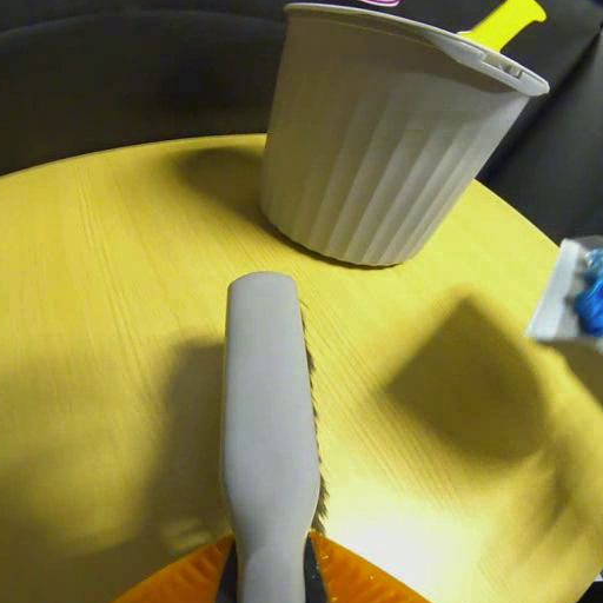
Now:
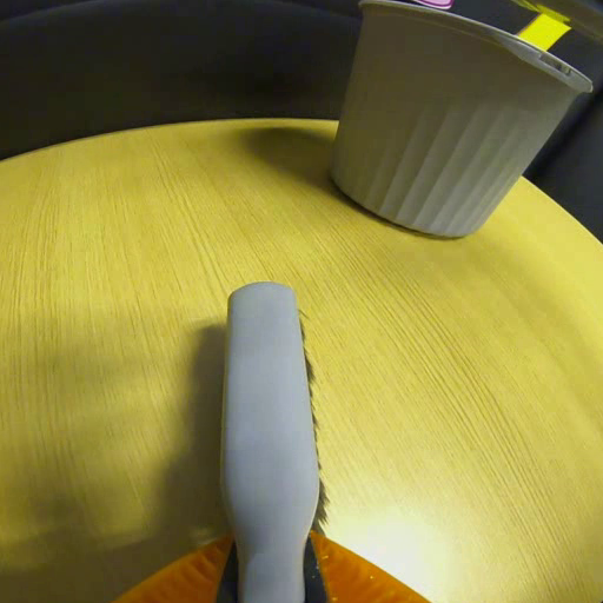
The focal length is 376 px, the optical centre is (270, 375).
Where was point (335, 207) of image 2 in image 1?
[260, 241]
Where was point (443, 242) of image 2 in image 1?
[378, 271]
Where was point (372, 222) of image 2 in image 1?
[299, 255]
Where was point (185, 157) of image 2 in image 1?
[108, 189]
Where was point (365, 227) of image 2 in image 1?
[291, 262]
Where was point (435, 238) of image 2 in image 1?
[368, 268]
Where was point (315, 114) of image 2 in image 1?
[249, 128]
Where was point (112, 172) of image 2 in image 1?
[33, 214]
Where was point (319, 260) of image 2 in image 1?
hidden
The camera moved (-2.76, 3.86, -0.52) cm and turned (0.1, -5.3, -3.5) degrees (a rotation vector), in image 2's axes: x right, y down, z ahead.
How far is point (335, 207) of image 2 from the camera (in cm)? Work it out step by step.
Same point in image 1: (260, 241)
Lens distortion: too large to triangulate
Depth by eye ≈ 27.8 cm
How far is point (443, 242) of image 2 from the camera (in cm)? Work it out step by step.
Same point in image 1: (378, 271)
Lens distortion: too large to triangulate
Depth by eye ≈ 27.7 cm
